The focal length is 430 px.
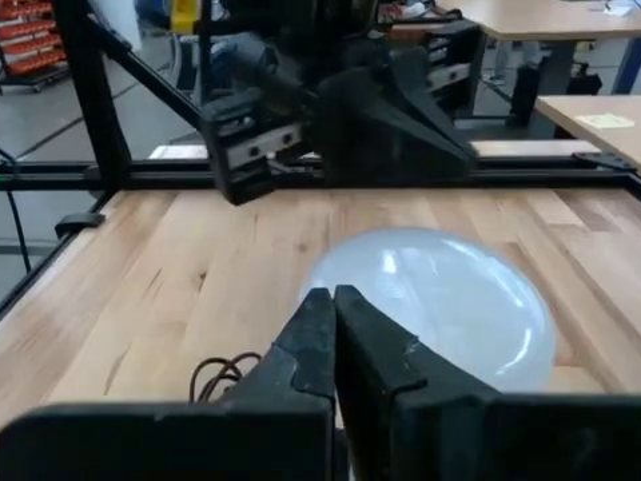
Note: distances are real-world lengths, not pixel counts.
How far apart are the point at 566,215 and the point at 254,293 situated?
404 mm

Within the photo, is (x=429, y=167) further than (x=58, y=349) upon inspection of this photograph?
No

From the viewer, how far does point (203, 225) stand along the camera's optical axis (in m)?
0.543

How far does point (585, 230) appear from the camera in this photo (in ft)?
1.720

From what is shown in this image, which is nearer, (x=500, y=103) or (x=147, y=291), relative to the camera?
(x=147, y=291)

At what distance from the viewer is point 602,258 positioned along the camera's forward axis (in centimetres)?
47.7

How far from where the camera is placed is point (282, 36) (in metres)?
0.248

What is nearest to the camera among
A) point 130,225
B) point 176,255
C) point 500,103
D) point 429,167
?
point 429,167

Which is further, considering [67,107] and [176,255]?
[67,107]

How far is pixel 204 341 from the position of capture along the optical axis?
0.372 m

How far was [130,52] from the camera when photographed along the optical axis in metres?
0.528

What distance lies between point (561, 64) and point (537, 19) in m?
0.232

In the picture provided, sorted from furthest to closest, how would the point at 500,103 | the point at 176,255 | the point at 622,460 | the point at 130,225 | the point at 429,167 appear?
the point at 500,103, the point at 130,225, the point at 176,255, the point at 429,167, the point at 622,460

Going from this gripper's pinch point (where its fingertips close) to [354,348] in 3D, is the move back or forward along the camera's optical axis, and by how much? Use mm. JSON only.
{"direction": "back", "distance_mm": 31}

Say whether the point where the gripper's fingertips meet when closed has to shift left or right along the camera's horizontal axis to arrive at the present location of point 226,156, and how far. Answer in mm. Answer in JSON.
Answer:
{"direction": "left", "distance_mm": 51}

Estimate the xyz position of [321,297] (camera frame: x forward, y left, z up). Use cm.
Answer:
(9.6, 0.0, -1.3)

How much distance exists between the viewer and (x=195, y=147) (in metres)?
0.780

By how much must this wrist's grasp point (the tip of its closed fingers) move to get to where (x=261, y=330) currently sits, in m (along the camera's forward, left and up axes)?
(0.275, 0.057, -0.063)

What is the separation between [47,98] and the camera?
12.094 feet

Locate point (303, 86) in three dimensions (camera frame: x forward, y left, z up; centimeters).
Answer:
(22.6, 0.9, 8.1)

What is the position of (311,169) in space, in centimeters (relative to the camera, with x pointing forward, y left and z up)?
(63.5, 1.4, 10.5)

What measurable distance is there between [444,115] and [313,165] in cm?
44.6

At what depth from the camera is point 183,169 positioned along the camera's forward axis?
65.9 centimetres

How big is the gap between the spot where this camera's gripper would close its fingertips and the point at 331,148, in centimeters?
13.7

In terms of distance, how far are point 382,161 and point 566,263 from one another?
341mm

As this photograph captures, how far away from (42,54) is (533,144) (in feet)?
14.945

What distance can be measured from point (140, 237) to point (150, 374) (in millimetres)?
226
